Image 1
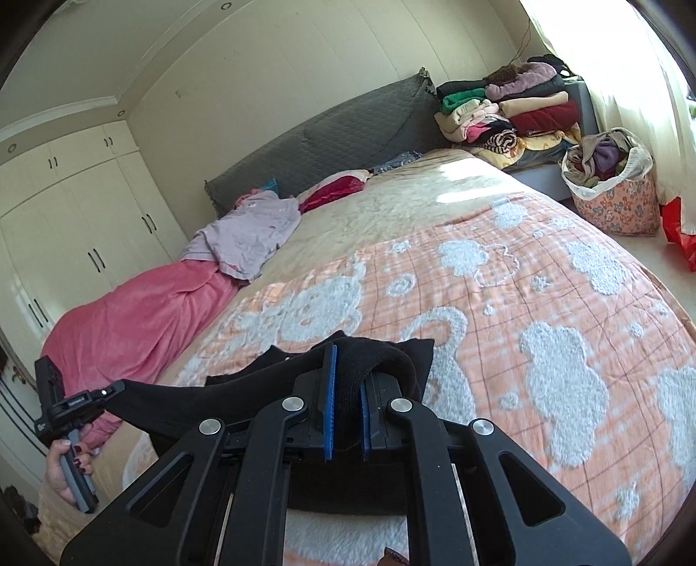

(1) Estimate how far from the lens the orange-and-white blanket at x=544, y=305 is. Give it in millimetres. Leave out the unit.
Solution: 283
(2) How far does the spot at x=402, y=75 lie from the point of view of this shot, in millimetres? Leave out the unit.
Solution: 1640
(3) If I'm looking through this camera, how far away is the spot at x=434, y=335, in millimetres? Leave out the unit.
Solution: 346
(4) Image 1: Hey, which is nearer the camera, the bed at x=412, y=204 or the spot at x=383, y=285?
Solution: spot at x=383, y=285
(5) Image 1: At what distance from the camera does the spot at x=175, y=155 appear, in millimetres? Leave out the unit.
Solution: 2168
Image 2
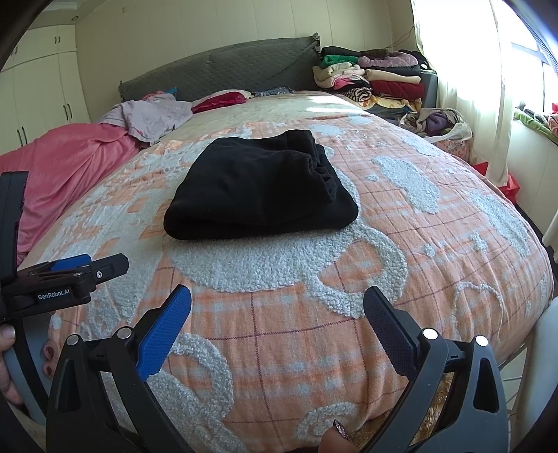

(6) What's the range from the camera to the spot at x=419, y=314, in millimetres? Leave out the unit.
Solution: 140
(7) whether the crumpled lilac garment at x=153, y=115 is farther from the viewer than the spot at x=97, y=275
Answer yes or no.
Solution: yes
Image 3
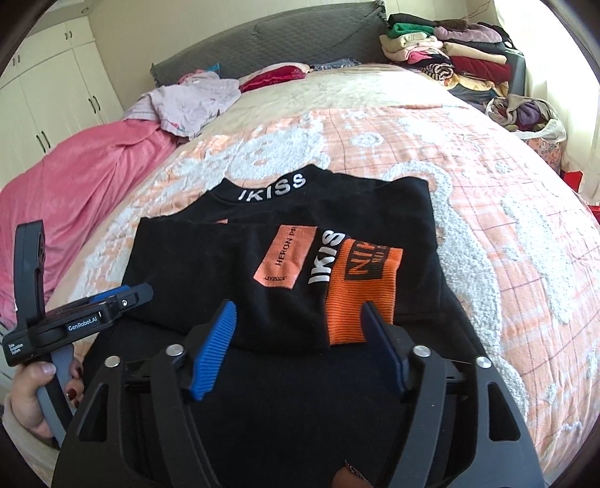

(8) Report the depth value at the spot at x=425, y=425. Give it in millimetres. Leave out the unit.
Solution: 38
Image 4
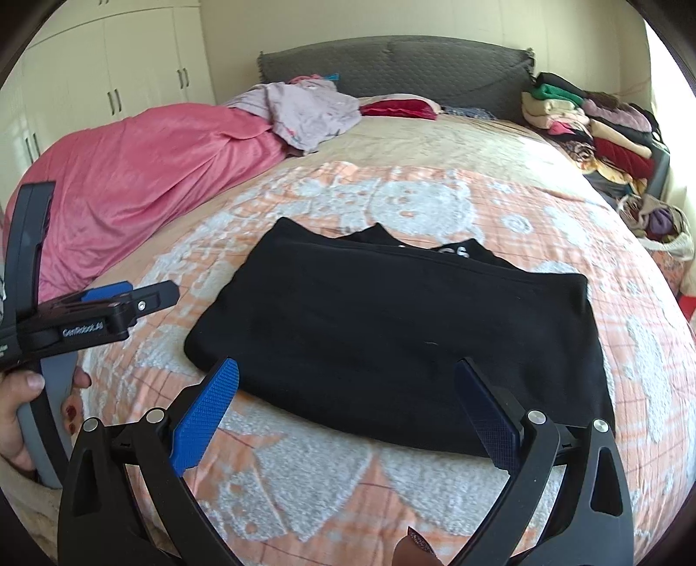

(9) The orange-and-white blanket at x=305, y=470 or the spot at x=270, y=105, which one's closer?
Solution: orange-and-white blanket at x=305, y=470
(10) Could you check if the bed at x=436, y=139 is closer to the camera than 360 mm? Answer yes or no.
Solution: no
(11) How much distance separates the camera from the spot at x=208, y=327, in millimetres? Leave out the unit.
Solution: 240
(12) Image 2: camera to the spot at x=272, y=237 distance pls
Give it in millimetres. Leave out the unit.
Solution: 224
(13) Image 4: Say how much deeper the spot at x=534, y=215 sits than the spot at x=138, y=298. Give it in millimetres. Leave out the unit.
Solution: 278
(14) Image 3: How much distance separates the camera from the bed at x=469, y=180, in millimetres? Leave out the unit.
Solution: 244
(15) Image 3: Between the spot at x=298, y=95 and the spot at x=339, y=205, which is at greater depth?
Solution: spot at x=298, y=95
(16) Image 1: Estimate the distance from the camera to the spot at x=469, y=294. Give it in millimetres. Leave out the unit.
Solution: 376
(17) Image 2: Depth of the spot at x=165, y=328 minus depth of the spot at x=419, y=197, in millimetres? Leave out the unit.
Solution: -169
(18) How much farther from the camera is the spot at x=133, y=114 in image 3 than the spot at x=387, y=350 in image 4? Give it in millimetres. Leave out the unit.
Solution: 393
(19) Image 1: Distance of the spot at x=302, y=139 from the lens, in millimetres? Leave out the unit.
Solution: 1886
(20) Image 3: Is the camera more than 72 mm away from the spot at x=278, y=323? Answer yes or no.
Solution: yes
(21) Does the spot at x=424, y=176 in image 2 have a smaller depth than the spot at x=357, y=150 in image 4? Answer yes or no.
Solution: yes
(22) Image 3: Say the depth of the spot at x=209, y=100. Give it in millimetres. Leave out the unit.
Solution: 922
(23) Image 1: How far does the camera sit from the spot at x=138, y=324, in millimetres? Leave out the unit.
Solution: 617
